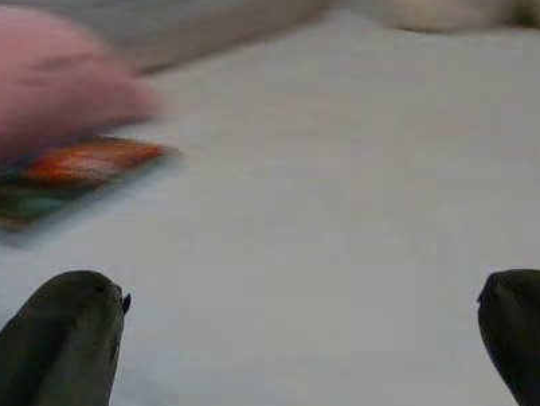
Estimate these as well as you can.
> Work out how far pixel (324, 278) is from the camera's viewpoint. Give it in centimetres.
40.9 centimetres
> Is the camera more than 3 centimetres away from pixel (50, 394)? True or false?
true
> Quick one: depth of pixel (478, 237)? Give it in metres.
0.435 metres
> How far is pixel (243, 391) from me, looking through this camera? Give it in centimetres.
31.7 centimetres
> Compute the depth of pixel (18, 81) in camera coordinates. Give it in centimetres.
60.3 centimetres
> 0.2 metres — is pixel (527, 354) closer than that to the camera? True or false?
true
